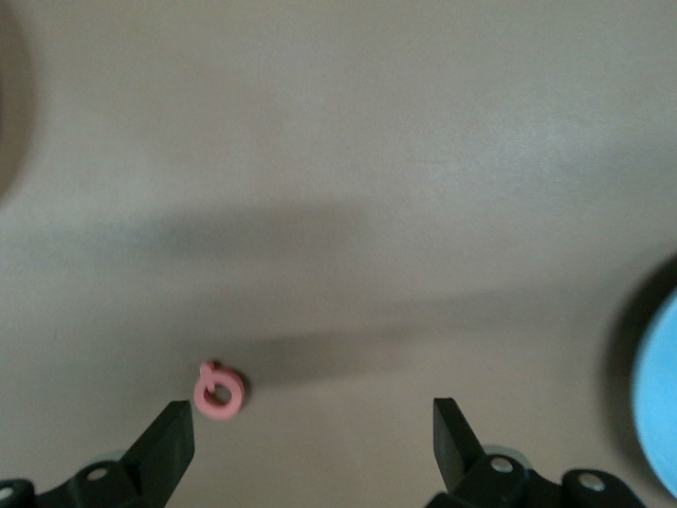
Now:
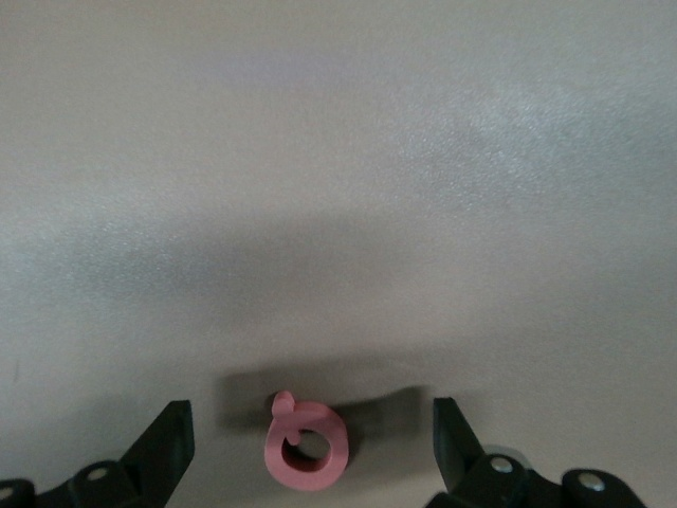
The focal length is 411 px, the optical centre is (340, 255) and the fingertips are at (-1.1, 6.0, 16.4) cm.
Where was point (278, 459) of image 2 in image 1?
[201, 399]
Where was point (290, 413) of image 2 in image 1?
[210, 373]
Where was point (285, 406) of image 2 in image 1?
[207, 369]
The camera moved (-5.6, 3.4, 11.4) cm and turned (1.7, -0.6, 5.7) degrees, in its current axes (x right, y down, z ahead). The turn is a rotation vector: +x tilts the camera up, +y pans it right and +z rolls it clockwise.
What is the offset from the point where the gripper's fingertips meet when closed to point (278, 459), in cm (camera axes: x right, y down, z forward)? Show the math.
Same point in image 1: (201, 399)
Lens distortion: small
With the camera's turn undone = (201, 399) rotated by (-1.7, 0.6, -5.7) degrees = (220, 425)
Disparity in x = 220 − 278 = -58 px
Pixels from centre = 220 − 340 = -120 px
Depth = (focal length × move right − pixels from centre × move ahead) / disparity = (411 × (-5.6) − (-120) × 11.4) / (-58) = (-2301.6 − (-1368)) / (-58) = -933.6 / (-58) = 16.1 cm
Right of the camera = (x − centre x) × depth / focal length = (278 − 340) × 16.1 / 411 = -2.4 cm
Down from the camera = (y − centre y) × depth / focal length = (459 − 255) × 16.1 / 411 = 8.0 cm
From the fingertips = (right, down, depth) − fingertips = (-2.4, 8.0, 16.1) − (-1.1, 6.0, 16.4) = (-1.3, 2.0, -0.3) cm
Would closing now pinch that exact spot? no
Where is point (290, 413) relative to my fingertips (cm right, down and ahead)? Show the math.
Same point in image 1: (210, 373)
Lens distortion: small
With the camera's turn undone = (210, 373) rotated by (-1.7, 0.6, -5.7) degrees = (227, 398)
Disparity in x = 227 − 290 = -63 px
Pixels from centre = 227 − 340 = -113 px
Depth = (focal length × move right − pixels from centre × move ahead) / disparity = (411 × (-5.6) − (-113) × 11.4) / (-63) = (-2301.6 − (-1288.2)) / (-63) = -1013.4 / (-63) = 16.1 cm
Right of the camera = (x − centre x) × depth / focal length = (290 − 340) × 16.1 / 411 = -2.0 cm
Down from the camera = (y − centre y) × depth / focal length = (413 − 255) × 16.1 / 411 = 6.2 cm
From the fingertips = (right, down, depth) − fingertips = (-2.0, 6.2, 16.1) − (-1.1, 6.0, 16.4) = (-0.9, 0.2, -0.3) cm
Would closing now pinch that exact spot? yes
